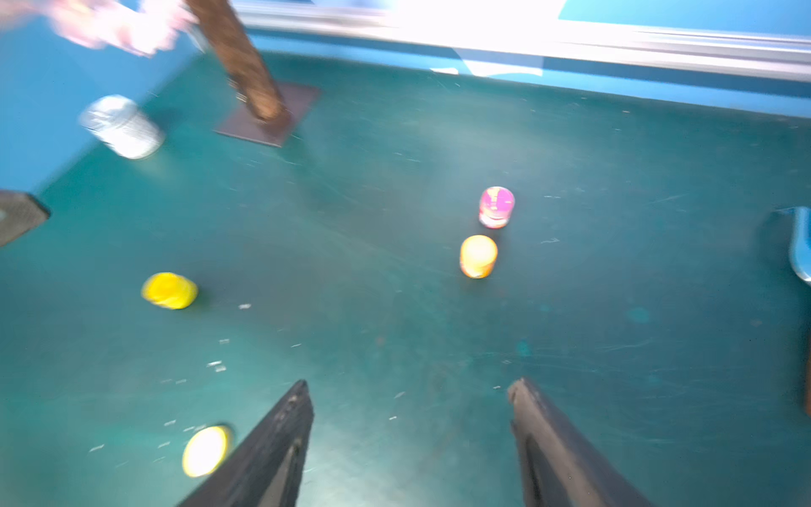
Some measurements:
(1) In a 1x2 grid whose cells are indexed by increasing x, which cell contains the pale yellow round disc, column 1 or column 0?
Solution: column 0
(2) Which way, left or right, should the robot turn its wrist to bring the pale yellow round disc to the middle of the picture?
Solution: left
